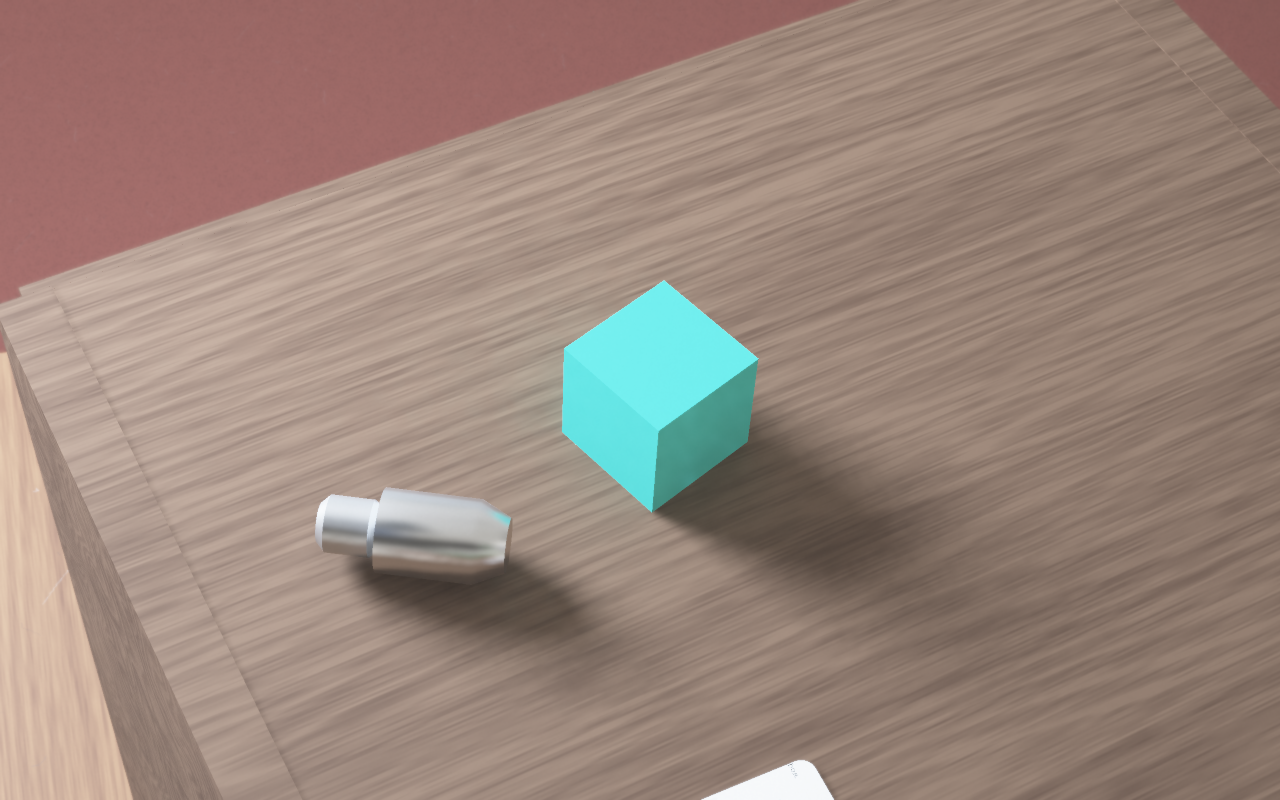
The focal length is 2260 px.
> How far off is the spot at pixel column 291, row 184 from whoever took this picture?
Roughly 1.823 metres.
> Tell me the distance from the camera to the plug at pixel column 418, row 534.
Roughly 0.496 metres.
> Can you tell how far the cube at pixel column 658, row 395 is from the camera?
Roughly 0.506 metres.
> Give me the range from the camera to the spot at pixel column 130, row 29.
Roughly 1.927 metres.
> is the camera less than 1 metre away from the spot at pixel column 1099, row 571
Answer yes or no.
Yes.
> Depth estimate for the spot at pixel column 89, row 684, please.
Roughly 0.784 metres.
> Give the depth of the spot at pixel column 361, row 212 relative to the camera.
Roughly 0.579 metres.
> Estimate how far from the lens the spot at pixel column 954, row 693 is.
Roughly 0.497 metres.
